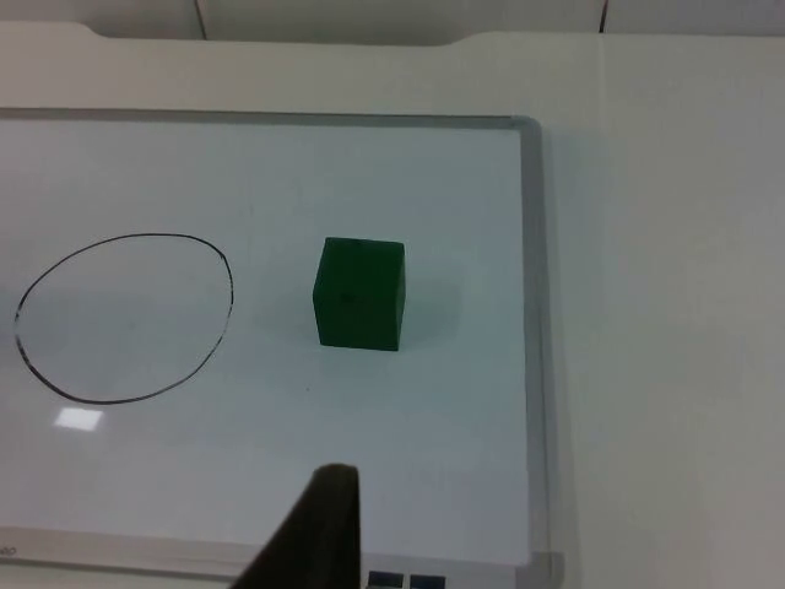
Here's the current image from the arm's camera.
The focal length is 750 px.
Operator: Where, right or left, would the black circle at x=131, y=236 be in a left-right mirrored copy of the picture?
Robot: right
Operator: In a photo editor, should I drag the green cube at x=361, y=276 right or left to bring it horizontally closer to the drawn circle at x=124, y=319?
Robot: left
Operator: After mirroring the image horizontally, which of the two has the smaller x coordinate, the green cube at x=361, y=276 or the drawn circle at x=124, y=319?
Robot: the green cube
